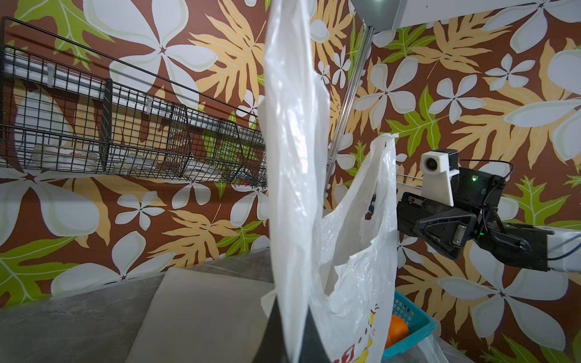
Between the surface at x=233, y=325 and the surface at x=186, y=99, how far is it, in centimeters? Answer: Around 48.4 centimeters
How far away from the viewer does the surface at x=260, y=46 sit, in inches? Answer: Around 22.2 inches
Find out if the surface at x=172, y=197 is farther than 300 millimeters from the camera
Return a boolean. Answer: True
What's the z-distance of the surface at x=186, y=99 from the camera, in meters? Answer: Around 0.475 meters
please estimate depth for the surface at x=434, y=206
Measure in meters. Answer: Around 0.328 meters
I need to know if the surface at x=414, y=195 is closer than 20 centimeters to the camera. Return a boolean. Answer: False
